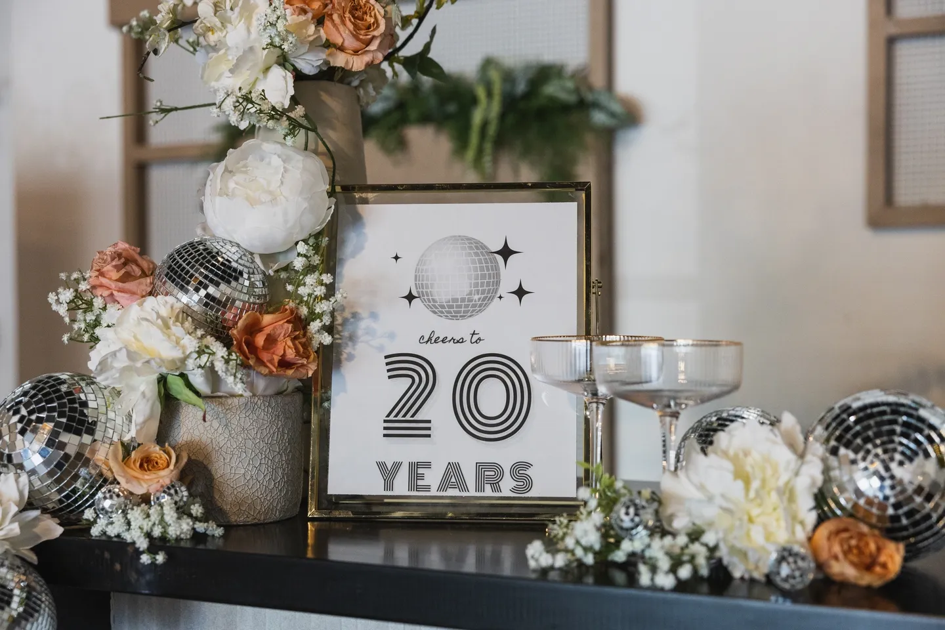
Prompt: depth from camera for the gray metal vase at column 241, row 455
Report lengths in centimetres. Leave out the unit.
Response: 108.7

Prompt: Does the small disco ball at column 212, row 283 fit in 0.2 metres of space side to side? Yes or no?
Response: Yes

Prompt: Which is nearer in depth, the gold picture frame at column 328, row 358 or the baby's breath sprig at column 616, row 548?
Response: baby's breath sprig

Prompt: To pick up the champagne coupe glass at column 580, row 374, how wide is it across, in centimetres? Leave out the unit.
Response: 10.0

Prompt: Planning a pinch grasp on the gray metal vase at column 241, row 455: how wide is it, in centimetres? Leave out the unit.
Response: 11.4

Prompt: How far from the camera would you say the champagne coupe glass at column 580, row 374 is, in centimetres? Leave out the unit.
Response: 102.9

